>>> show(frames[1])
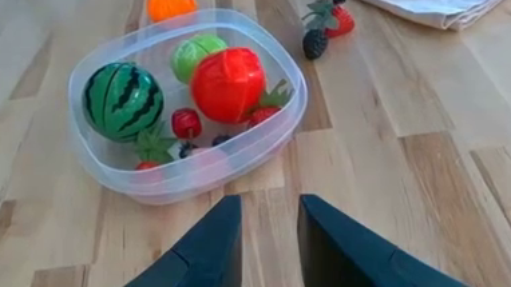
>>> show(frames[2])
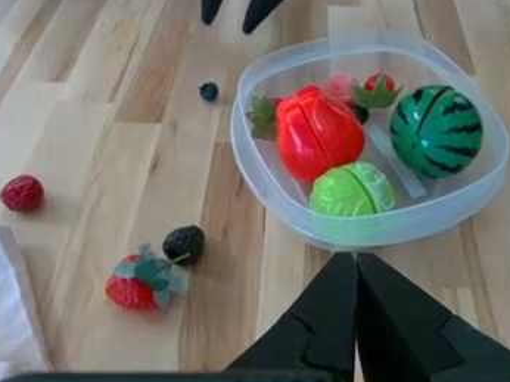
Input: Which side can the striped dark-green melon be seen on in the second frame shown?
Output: right
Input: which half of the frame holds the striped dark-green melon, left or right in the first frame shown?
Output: left
